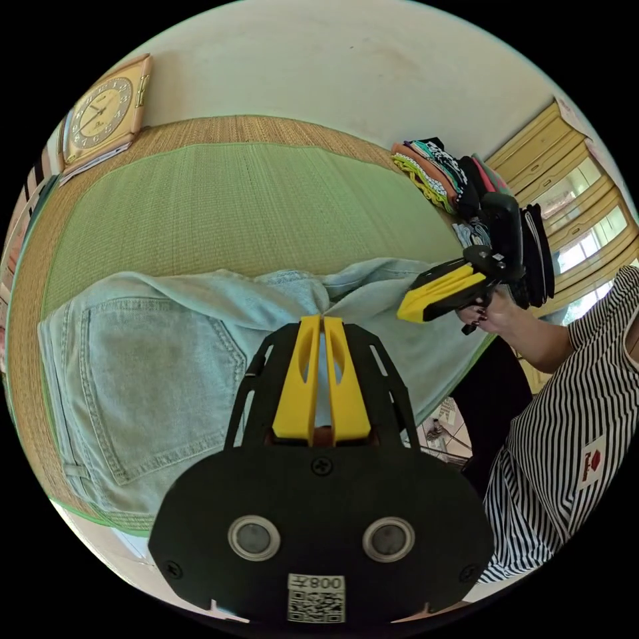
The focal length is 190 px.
**What is the true 3D distance from the spot at (221,409) to the spot at (283,428)?
1. 0.358 meters
2. 0.167 meters
3. 0.078 meters
4. 0.767 meters**
2.

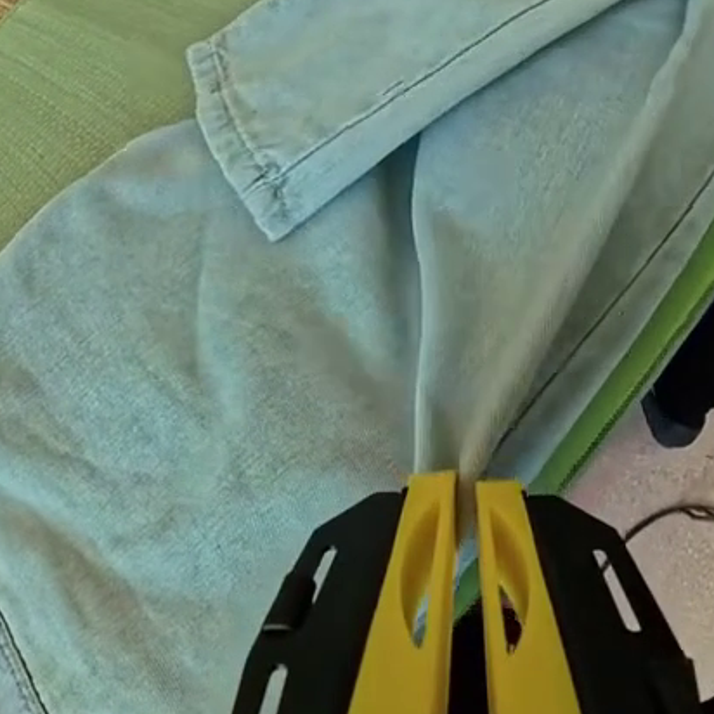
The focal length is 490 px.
**What is the true 3D distance from the spot at (394,352) to the spot at (63,373)?
1. 0.187 meters
2. 0.085 meters**
1.

